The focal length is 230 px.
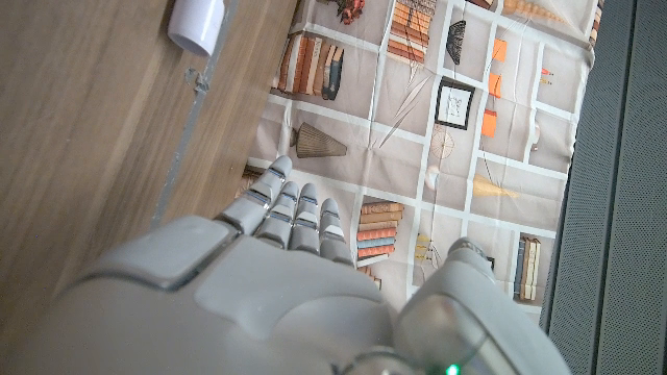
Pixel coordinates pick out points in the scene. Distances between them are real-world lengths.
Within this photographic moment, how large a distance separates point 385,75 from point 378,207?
301mm

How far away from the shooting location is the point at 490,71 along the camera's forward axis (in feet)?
2.023

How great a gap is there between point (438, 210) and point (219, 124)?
51.5 cm

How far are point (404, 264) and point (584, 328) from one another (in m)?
1.079

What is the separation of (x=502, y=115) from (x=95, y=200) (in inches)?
31.41

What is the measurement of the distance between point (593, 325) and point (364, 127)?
1305 millimetres

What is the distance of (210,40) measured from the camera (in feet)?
0.646

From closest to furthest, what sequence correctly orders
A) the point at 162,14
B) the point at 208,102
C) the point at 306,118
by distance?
1. the point at 162,14
2. the point at 208,102
3. the point at 306,118

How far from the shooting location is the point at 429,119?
58.8 cm

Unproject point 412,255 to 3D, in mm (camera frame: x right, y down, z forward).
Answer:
(186, 139, 580)

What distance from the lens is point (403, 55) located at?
57.6cm

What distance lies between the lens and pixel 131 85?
0.174 metres

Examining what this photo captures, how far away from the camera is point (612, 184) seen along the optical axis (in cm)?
107.9

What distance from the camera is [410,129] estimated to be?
0.579 metres

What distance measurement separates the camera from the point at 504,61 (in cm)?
62.4

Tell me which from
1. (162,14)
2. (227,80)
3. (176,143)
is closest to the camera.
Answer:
(162,14)

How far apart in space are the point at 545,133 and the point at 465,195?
0.298m

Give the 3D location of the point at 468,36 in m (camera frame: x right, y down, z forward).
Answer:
(0.343, -0.385, 0.607)

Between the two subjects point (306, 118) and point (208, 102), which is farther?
point (306, 118)

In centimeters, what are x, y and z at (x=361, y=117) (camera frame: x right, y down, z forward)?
(5.7, -17.6, 55.9)

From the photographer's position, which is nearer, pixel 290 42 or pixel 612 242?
pixel 290 42

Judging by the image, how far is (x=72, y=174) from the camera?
0.150 m

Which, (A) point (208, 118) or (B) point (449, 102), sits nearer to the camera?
(A) point (208, 118)
